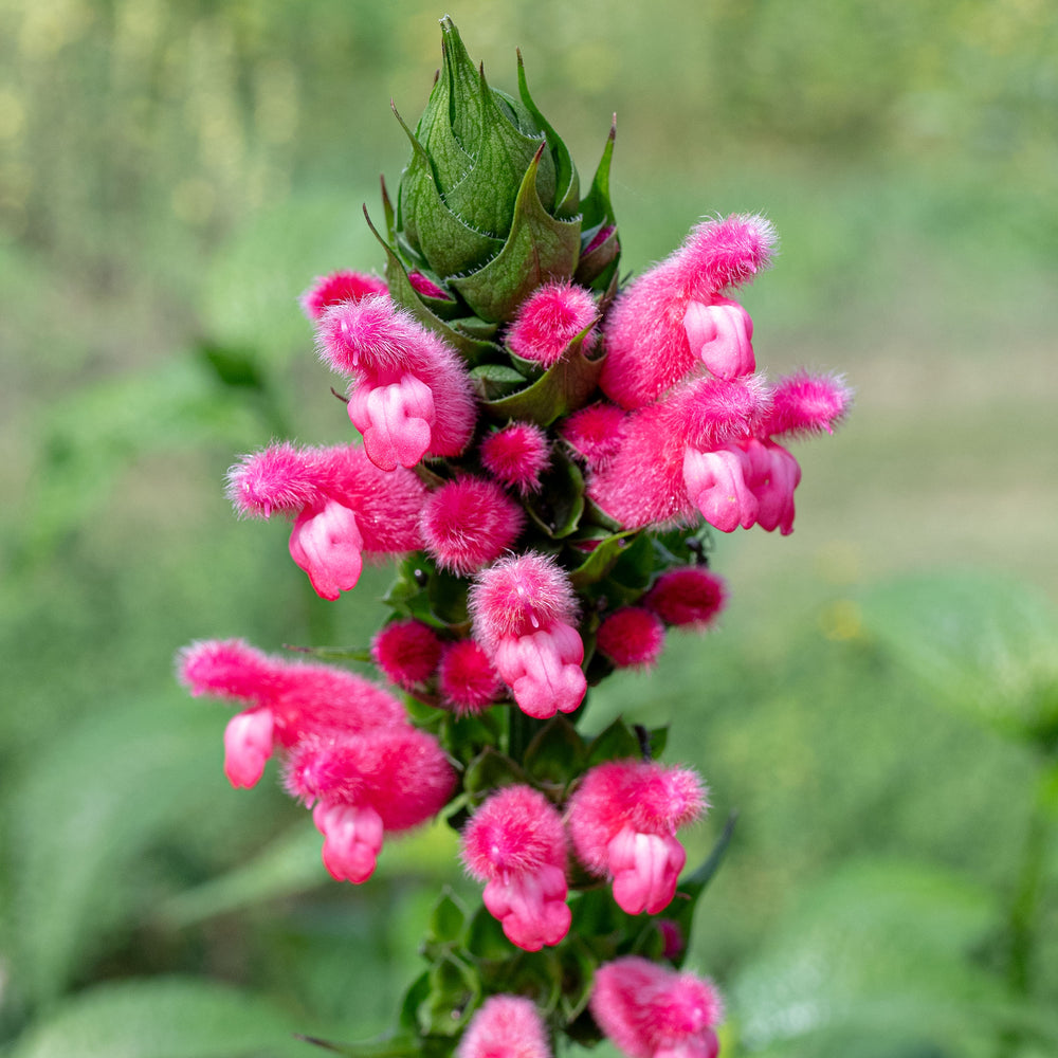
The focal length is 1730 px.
Of the hairy flower tube located at (280, 700) and point (728, 488), the one in front from the camera's view is point (728, 488).
The real-world distance between the hairy flower tube located at (280, 700) and point (463, 390) is approximately 0.051 metres.
The segment joining point (550, 740) and point (728, 488) has a length of 0.043 metres.
Looking through the camera, point (693, 297) is about 0.194 metres away.
Point (550, 740) lies at roughly 0.213 metres from the camera.
The image puts point (463, 390) at a depth of 0.197 metres.
